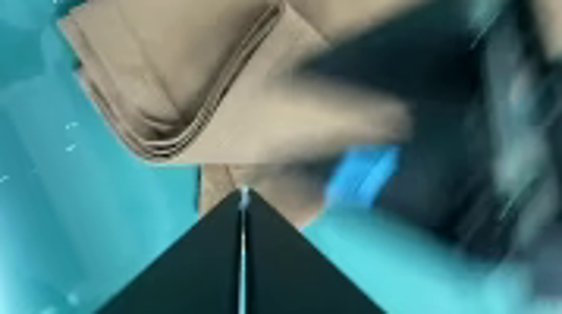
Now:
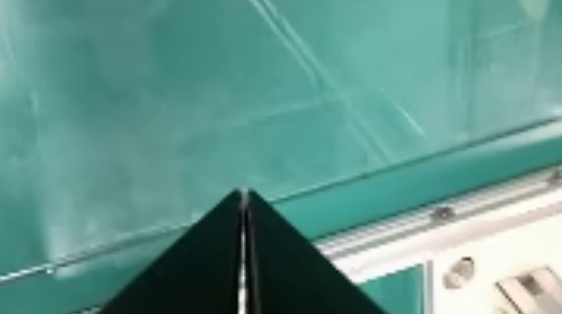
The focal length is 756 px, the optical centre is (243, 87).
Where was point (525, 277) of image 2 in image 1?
out of view
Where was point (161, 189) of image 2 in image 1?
out of view
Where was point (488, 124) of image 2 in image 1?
out of view
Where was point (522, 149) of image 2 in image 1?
out of view
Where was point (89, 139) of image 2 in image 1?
out of view
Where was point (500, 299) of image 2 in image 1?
out of view
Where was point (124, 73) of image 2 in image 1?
out of view
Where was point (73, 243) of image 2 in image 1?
out of view
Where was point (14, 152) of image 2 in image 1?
out of view
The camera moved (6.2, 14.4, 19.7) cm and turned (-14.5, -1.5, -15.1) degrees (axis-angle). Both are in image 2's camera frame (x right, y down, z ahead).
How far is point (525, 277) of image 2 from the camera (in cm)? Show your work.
In image 1: out of view, so can't triangulate
Depth ~ 45.0 cm
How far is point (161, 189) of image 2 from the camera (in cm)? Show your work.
In image 1: out of view, so can't triangulate
Depth ~ 35.8 cm
